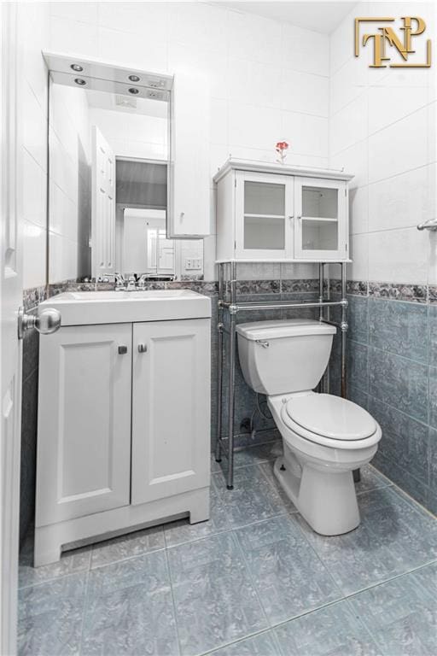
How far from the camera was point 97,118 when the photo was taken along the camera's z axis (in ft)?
5.29

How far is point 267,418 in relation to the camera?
6.59ft

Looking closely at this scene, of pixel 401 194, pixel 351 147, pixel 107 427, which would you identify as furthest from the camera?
pixel 351 147

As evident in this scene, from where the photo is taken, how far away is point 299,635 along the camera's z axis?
958mm

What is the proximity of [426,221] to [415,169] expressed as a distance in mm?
268

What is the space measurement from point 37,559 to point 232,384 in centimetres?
96

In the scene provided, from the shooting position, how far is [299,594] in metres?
1.08

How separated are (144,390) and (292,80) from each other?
1887 millimetres

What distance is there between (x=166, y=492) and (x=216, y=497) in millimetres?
330

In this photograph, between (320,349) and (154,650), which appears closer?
(154,650)

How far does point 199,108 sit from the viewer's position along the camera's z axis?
163 cm

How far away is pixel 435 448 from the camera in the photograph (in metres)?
1.40

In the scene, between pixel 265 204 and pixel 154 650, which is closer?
pixel 154 650

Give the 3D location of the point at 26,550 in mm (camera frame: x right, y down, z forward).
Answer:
(-691, 798, 1233)

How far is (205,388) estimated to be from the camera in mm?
1357

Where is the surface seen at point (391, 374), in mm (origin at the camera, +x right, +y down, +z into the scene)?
(819, 220, 1629)

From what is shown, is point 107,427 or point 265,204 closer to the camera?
point 107,427

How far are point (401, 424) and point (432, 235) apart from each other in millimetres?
840

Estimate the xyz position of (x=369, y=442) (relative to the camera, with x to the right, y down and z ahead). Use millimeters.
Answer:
(543, 411, 1239)

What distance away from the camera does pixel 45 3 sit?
144cm

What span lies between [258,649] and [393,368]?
120cm

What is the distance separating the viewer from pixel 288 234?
1697mm

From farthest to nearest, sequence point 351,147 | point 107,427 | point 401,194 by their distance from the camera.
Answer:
1. point 351,147
2. point 401,194
3. point 107,427
